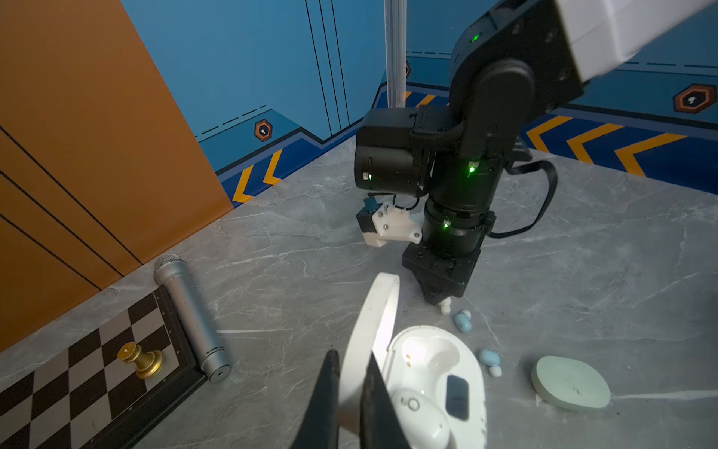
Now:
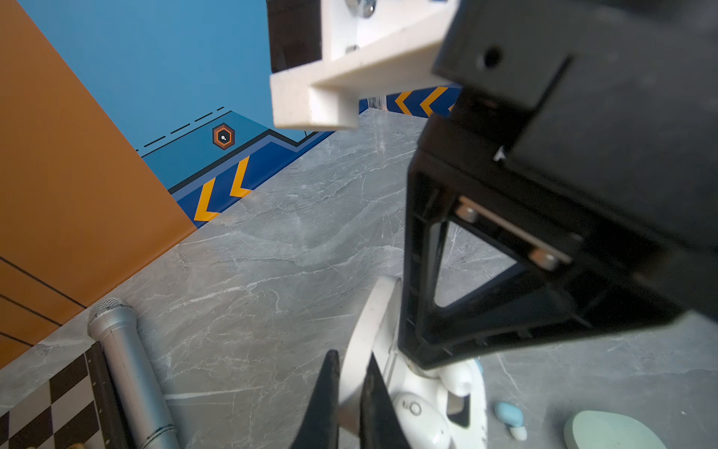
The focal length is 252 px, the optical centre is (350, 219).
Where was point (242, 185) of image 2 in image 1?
[274, 174]
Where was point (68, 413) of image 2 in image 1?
[145, 332]
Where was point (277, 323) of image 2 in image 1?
[305, 284]
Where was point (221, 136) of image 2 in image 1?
[261, 130]
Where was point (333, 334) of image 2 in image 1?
[350, 295]
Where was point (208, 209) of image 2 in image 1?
[244, 192]
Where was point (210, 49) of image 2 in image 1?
[260, 56]
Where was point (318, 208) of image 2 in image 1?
[340, 197]
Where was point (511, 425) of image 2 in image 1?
[489, 366]
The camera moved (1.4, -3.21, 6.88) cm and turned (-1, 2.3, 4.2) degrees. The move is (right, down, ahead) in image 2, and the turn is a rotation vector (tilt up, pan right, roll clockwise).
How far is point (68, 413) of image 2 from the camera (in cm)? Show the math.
In image 1: (145, 332)
Lens distortion: small, but non-square pixels can throw off triangulation
Estimated depth ≈ 25.8 cm
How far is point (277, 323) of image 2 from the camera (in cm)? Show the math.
In image 1: (305, 284)
Lens distortion: small, but non-square pixels can throw off triangulation
Estimated depth ≈ 32.9 cm
